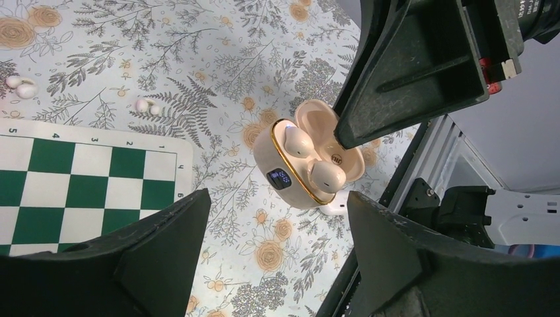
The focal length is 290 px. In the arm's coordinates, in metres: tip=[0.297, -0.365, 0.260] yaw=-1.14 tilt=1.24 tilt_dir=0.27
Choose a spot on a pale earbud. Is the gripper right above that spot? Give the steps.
Pale earbud: at (298, 145)
Going straight down, the gripper lands at: (193, 233)
Offset right in the picture: about 0.003 m
Offset up in the picture: about 0.024 m
Picture right, in the arm's axes = (cos(yaw), sin(yaw)) = (cos(-1.14), sin(-1.14)) = (0.418, -0.909)
Picture up, in the arm's axes = (-sin(yaw), cos(yaw)) = (0.909, 0.418)
Move = offset right * picture right + offset up * picture up = 0.003 * (0.418, -0.909) + 0.024 * (0.909, 0.418) = (0.023, 0.007) m
Target = tip + move = (0.297, -0.365) + (0.023, 0.007) = (0.320, -0.358) m
Distance to move = sqrt(0.023^2 + 0.007^2) = 0.024 m
Lined up (within 0.02 m)? 0.024 >= 0.02, so no
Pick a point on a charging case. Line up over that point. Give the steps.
Charging case: at (284, 168)
Going straight down, the gripper lands at: (193, 233)
Offset right in the picture: about 0.002 m
Offset up in the picture: about 0.014 m
Picture right, in the arm's axes = (cos(yaw), sin(yaw)) = (cos(-1.14), sin(-1.14)) = (0.418, -0.909)
Picture up, in the arm's axes = (-sin(yaw), cos(yaw)) = (0.909, 0.418)
Move = offset right * picture right + offset up * picture up = 0.002 * (0.418, -0.909) + 0.014 * (0.909, 0.418) = (0.014, 0.004) m
Target = tip + move = (0.297, -0.365) + (0.014, 0.004) = (0.311, -0.361) m
Distance to move = sqrt(0.014^2 + 0.004^2) = 0.015 m
Lined up before the move (within 0.02 m)? 0.015 < 0.02, so yes
